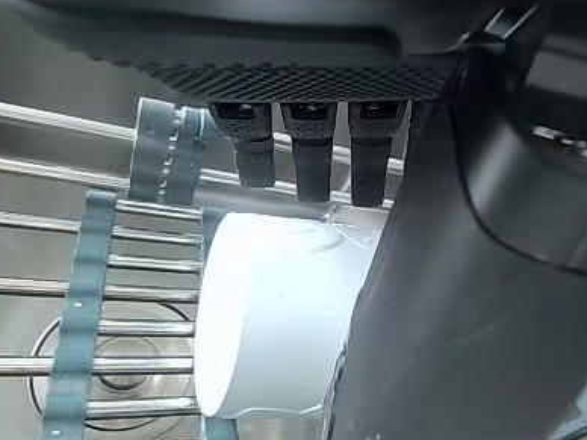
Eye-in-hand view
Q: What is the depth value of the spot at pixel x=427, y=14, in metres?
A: Close to 0.054 m.
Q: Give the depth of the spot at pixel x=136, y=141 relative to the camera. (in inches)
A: 8.2 in from the camera.
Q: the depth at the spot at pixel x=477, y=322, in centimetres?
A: 6.3 cm or so.
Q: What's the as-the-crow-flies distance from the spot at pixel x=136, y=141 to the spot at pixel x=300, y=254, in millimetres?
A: Estimated: 97 mm.
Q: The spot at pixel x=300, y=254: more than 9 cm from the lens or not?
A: Yes.
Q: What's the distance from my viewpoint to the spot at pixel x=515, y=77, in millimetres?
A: Depth: 53 mm.
